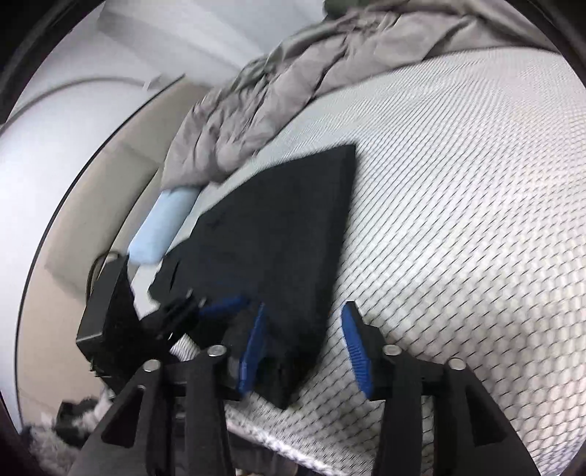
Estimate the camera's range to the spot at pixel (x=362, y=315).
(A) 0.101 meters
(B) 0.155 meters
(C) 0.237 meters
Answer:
B
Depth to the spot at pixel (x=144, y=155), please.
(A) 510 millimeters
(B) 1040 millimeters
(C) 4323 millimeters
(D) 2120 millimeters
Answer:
B
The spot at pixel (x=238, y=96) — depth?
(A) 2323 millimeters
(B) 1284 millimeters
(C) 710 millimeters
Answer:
C
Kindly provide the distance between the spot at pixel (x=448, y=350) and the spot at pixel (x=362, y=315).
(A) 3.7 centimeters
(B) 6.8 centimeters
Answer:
B
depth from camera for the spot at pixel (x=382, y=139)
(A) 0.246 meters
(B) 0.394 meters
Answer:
A
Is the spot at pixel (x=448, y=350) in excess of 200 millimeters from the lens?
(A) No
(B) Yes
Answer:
A
